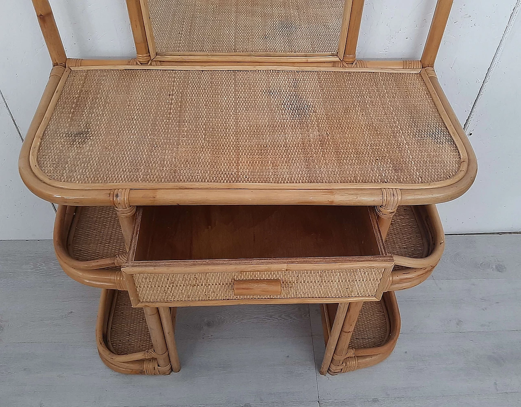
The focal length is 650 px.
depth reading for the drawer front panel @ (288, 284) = 1.26 meters
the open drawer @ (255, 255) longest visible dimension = 0.52 meters
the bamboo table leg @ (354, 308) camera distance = 1.44 meters
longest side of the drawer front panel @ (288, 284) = 0.47 meters
